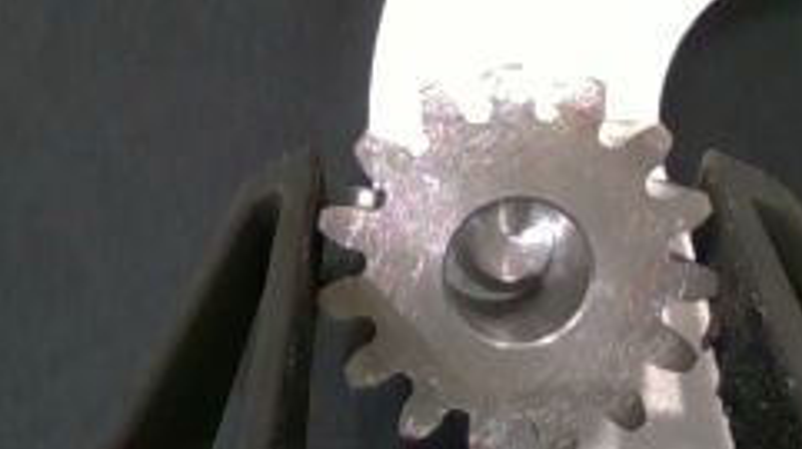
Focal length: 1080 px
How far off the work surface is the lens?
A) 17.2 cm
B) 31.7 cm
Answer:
A
